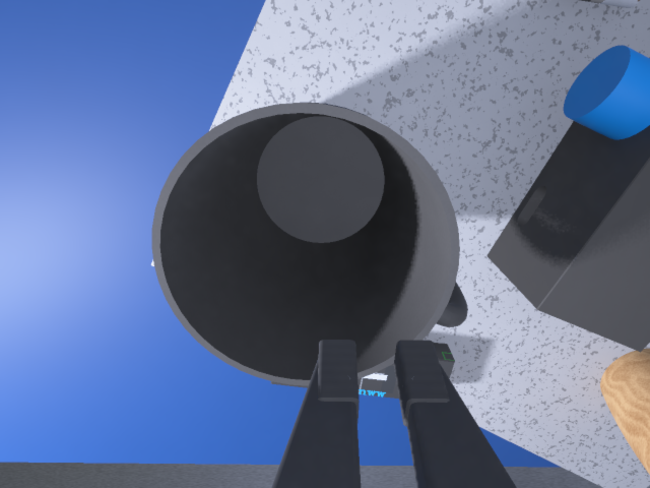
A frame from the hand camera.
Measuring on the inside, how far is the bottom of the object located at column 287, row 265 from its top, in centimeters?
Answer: about 12.1 centimeters
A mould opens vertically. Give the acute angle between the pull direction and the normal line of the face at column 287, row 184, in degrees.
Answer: about 0 deg
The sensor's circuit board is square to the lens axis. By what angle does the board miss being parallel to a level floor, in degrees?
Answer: about 22 deg
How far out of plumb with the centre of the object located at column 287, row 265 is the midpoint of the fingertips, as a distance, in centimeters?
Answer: about 2.1 centimeters
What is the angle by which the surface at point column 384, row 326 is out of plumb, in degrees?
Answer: about 1 deg
